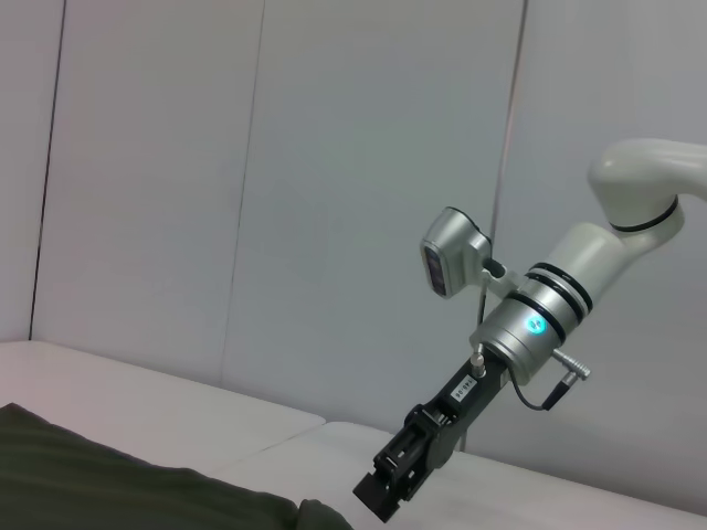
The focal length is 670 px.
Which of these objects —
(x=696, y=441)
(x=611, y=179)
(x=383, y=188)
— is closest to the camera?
(x=611, y=179)

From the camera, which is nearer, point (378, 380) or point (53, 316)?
point (378, 380)

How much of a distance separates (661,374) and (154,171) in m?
0.753

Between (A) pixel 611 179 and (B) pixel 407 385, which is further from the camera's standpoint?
(B) pixel 407 385

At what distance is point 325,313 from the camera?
925 mm

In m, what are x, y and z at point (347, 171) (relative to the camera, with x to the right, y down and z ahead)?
(0.002, -0.132, 0.909)

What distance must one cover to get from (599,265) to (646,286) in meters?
0.250

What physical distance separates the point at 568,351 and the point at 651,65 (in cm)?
33.5

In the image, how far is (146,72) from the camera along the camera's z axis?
3.418 feet

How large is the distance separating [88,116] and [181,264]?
0.294 metres

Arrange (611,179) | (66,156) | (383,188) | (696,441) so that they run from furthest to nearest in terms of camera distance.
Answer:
(66,156), (383,188), (696,441), (611,179)

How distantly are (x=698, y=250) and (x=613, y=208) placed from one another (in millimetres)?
251

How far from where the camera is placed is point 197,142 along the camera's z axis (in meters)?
1.008

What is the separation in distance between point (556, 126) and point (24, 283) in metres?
0.858

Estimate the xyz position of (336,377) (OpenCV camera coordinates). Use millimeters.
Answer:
(-13, 148, 919)

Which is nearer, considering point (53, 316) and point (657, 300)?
point (657, 300)

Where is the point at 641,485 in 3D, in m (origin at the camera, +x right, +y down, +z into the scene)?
(0.328, 0.241, 0.755)

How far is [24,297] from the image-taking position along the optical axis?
111.8 centimetres

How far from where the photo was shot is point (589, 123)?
78.2 cm

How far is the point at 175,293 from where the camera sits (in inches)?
40.49

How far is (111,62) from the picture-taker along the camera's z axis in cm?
106.7

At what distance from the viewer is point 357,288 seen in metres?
0.904

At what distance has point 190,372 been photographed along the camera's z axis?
1017 mm
